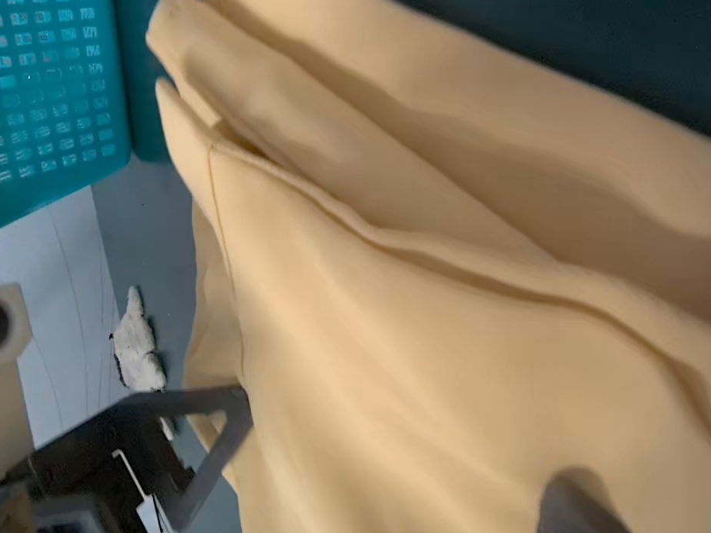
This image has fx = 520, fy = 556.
### What is the depth value of pixel (369, 423)?
Pixel (369, 423) sits about 15.3 centimetres away.

### Find the distance between pixel (588, 305) and the camera.
The depth is 9.5 centimetres.

### Less than 6 centimetres between the lens and the mustard skirt near (484, 332)? True or false?
false

### Straight-line distance, pixel (102, 282) to the teal basket near (22, 13)?
I get 45.2 centimetres.

### What's the distance to the teal basket near (22, 13) from the camera position?
Approximately 25.6 centimetres.

